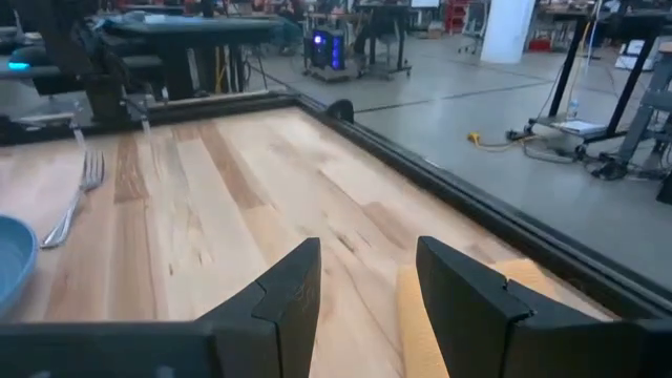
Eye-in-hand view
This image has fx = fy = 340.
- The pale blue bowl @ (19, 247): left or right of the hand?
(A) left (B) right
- A
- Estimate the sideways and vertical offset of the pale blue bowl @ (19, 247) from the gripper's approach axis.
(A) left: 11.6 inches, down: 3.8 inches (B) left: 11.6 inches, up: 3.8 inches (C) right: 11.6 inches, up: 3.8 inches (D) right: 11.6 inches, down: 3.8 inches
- A
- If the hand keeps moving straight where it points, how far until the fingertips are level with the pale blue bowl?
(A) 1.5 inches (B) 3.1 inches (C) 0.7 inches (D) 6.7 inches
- D
